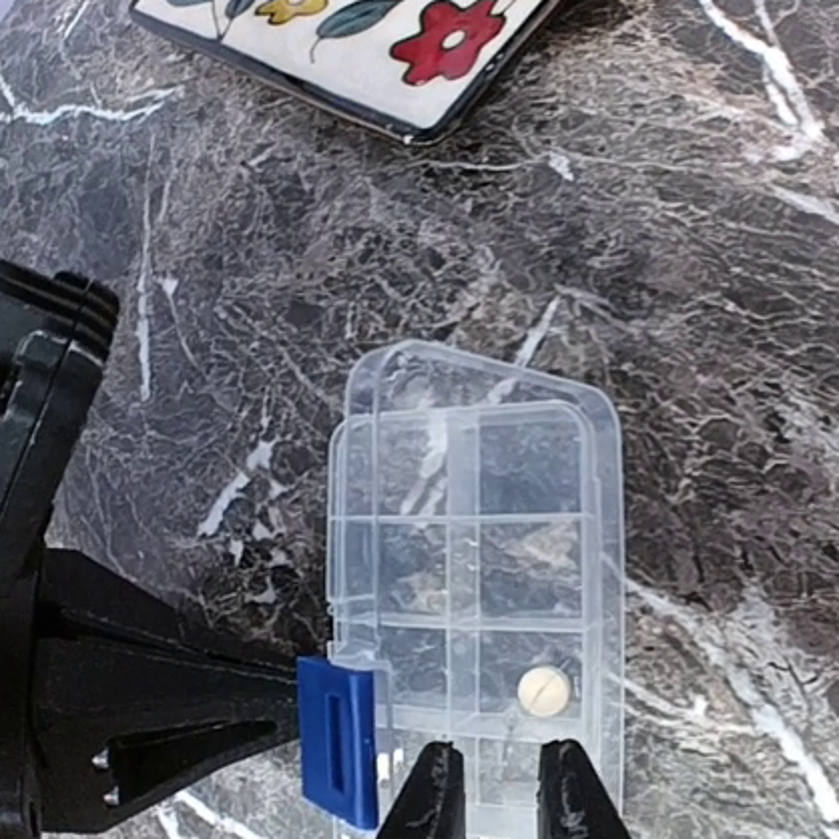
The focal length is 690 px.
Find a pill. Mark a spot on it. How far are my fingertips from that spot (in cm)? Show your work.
Where the fingertips would meet: pixel (502, 770), depth: about 9.4 cm
Pill: pixel (542, 689), depth: about 15.6 cm
Forward = object depth - fingertip depth = 15.6 - 9.4 = 6.2 cm
Right of the fingertips: about 1.0 cm
Down from the fingertips: about 1.2 cm
Straight-line distance = sqrt(forward^2 + right^2 + down^2) = sqrt(6.2^2 + 1.0^2 + 1.2^2) = 6.4 cm
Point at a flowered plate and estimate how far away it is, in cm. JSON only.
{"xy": [390, 33], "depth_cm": 19.9}
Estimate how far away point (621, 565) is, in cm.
16.0
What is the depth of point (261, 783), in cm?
17.8
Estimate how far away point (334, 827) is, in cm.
16.9
